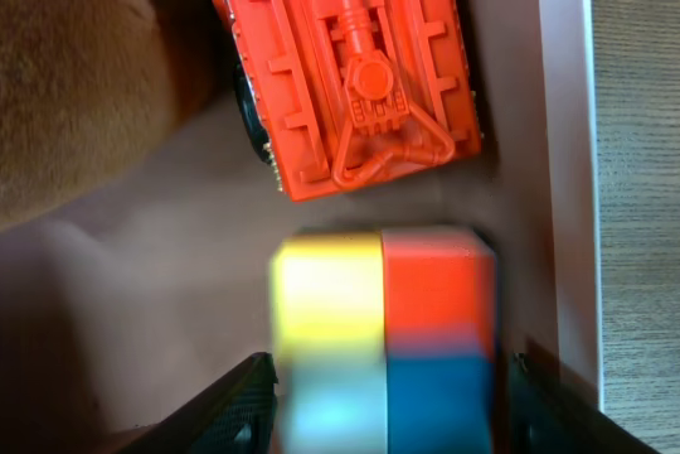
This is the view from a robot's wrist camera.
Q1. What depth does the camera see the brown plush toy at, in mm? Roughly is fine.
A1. 82 mm.

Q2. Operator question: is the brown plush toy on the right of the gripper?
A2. No.

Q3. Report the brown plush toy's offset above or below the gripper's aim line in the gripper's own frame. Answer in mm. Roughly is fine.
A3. Nudge it 66 mm up.

